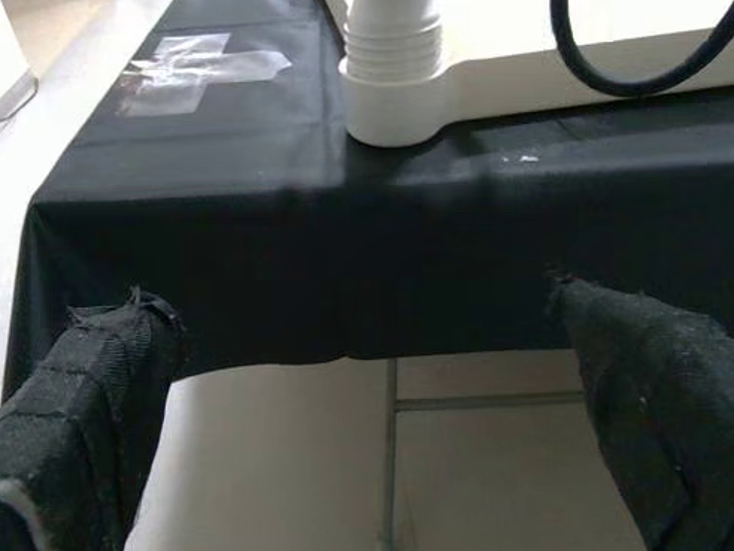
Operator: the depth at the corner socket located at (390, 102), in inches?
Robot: The depth is 11.8 in.
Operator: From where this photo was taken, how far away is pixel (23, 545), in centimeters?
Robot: The depth is 6.0 cm.
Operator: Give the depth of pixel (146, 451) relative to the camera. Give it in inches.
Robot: Pixel (146, 451) sits about 3.3 in away.
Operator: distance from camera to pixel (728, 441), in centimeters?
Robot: 6.6 cm or so.
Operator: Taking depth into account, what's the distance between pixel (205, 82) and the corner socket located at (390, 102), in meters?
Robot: About 0.180 m.
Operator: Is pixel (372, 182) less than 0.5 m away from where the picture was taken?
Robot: yes
